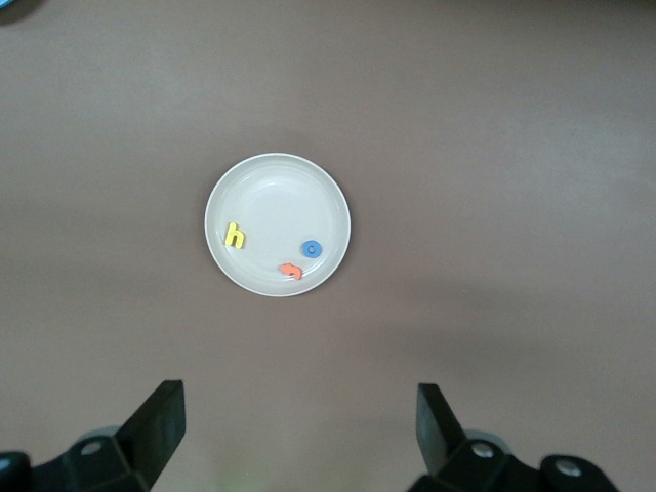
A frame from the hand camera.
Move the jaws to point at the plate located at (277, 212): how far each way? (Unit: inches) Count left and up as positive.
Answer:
(+2.4, +2.5)
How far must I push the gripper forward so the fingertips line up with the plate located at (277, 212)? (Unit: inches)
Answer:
16.0
